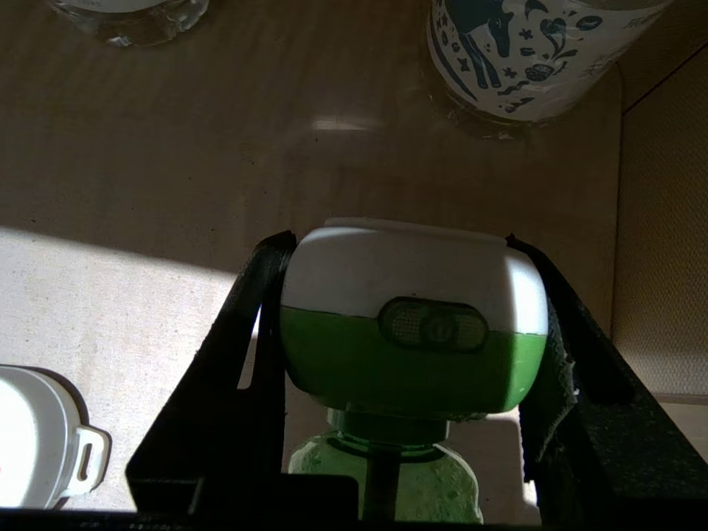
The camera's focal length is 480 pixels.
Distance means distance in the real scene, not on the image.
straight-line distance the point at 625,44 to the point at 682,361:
101 millimeters
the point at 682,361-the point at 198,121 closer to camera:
the point at 682,361
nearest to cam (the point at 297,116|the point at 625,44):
the point at 625,44
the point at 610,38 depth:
137 millimeters
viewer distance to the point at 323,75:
201 millimeters
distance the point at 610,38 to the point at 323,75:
109 millimeters
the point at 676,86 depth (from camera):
180 millimeters
